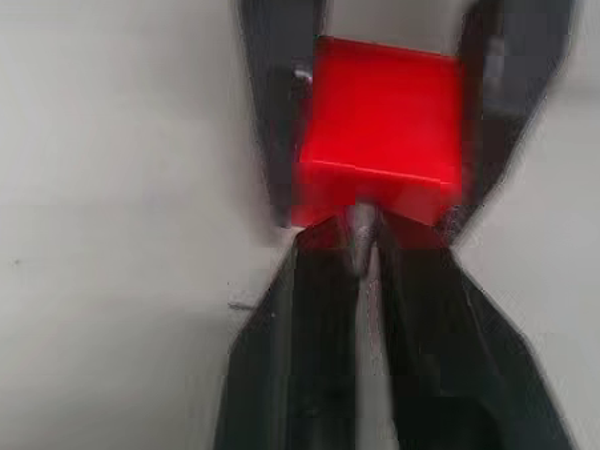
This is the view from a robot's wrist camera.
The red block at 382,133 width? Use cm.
around 2.7cm
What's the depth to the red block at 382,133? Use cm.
around 9.1cm
